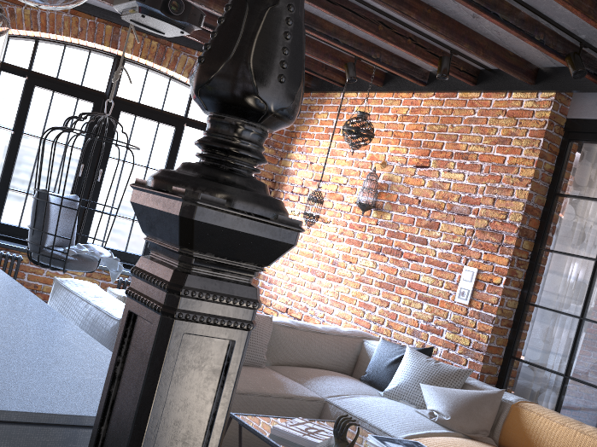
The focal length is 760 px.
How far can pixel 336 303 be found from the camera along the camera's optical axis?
6.25m

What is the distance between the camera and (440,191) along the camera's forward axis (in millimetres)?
5589

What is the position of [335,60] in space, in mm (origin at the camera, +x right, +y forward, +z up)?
(290, 6004, 1278)

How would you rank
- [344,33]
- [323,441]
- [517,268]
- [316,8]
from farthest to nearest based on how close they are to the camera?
1. [344,33]
2. [517,268]
3. [316,8]
4. [323,441]

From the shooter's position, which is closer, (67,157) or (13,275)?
(13,275)

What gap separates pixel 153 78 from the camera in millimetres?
43943

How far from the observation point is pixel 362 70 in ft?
20.2

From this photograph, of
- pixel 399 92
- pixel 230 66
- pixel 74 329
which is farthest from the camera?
pixel 399 92

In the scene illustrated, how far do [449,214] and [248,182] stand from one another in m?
4.53

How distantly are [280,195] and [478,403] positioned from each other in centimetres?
345

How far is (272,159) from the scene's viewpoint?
7.32 metres

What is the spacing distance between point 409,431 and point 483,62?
2675 mm

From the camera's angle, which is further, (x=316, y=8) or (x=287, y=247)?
(x=316, y=8)

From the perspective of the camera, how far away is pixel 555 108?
16.3 feet

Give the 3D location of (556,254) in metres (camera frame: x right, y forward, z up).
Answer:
(1.68, 4.92, -0.20)

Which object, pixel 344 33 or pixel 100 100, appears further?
pixel 100 100

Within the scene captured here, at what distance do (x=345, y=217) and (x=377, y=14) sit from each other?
1994 millimetres

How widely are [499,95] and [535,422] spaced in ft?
7.69

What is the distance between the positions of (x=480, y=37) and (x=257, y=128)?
154 inches

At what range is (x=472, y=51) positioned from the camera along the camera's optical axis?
4.69 meters

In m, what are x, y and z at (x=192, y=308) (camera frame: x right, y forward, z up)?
(-0.15, 1.05, -0.12)

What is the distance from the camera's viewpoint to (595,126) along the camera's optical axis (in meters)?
4.87

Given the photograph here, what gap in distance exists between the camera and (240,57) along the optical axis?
1065 millimetres
